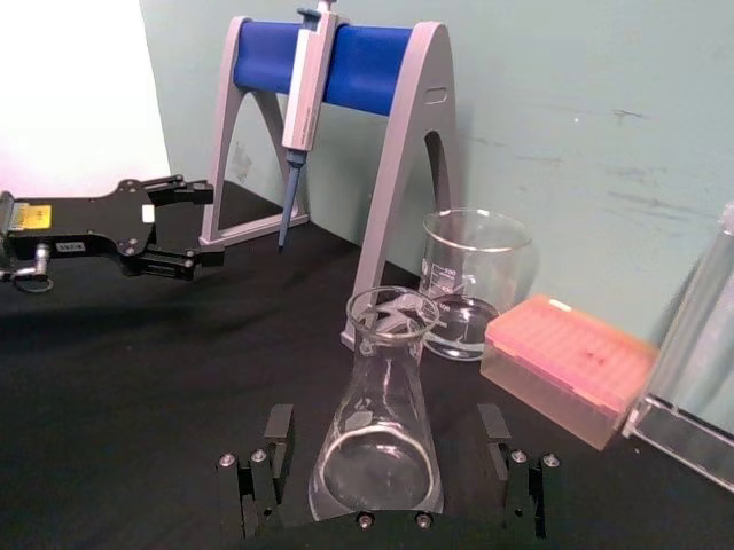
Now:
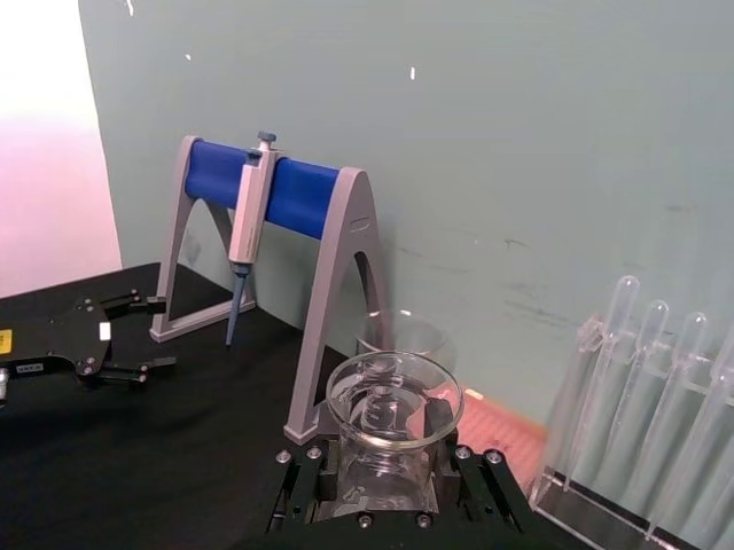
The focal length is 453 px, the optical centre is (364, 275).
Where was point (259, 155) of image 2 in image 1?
[318, 16]
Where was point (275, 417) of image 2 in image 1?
[331, 324]
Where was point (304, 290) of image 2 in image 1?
[361, 199]
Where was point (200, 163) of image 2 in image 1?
[249, 46]
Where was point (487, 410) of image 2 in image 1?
[577, 323]
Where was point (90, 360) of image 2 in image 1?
[132, 241]
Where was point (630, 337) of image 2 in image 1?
out of view
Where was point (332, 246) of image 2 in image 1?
[402, 120]
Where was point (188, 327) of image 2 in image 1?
[238, 236]
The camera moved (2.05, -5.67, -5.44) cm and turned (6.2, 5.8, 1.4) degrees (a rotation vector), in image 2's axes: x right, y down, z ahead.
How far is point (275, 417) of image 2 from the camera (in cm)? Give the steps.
Same point in image 1: (331, 324)
Lens distortion: small
Corrected for the turn = (331, 324) rotated by (-6.2, -5.8, -1.4) degrees = (285, 377)
Shift in y = 377 - 417 = -40 px
Pixels from centre = 377 - 275 = 102 px
Depth = (focal length × move down - pixels from centre × move ahead) / shift = (453 × (-5.67) - 102 × (-5.44)) / (-40) = (-2568.51 - (-554.88)) / (-40) = -2013.63 / (-40) = 50.3 cm
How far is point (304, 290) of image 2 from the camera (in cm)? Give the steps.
Same point in image 1: (361, 199)
Lens distortion: small
Corrected for the turn = (361, 199) rotated by (-6.2, -5.8, -1.4) degrees = (314, 249)
Shift in y = 249 - 290 = -41 px
Pixels from centre = 249 - 275 = -26 px
Depth = (focal length × move down - pixels from centre × move ahead) / shift = (453 × (-5.67) - (-26) × (-5.44)) / (-41) = (-2568.51 - 141.44) / (-41) = -2709.95 / (-41) = 66.1 cm
